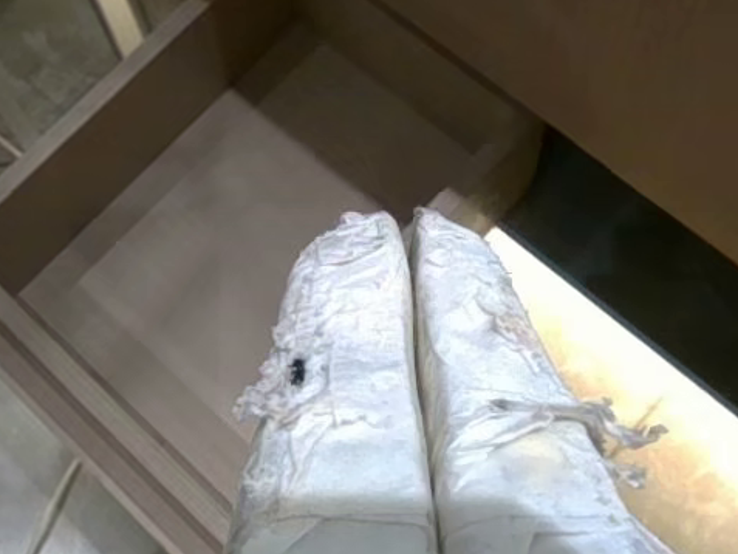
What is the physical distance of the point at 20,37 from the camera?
125.0 cm

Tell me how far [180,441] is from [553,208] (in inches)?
15.27

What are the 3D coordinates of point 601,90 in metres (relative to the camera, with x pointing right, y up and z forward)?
(0.137, 0.111, 0.611)

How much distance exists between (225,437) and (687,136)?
437 mm

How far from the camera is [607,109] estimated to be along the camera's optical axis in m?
0.624

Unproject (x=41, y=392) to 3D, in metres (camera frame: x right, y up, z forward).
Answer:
(-0.218, -0.076, 0.647)

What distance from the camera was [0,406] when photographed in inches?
43.14

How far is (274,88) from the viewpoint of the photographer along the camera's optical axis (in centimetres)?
91.9

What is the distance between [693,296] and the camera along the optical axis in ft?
2.904

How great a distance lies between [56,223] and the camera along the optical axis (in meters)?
0.844

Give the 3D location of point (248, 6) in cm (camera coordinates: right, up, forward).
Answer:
(-10.7, 23.2, 86.2)

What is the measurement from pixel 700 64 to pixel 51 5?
3.175ft

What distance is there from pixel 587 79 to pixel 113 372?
46.2cm

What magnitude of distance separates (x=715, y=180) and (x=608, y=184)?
0.314 m

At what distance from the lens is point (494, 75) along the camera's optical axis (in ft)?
2.319

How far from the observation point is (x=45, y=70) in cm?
122.9

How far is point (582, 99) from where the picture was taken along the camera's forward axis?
0.638m

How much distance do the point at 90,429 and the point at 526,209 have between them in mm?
442
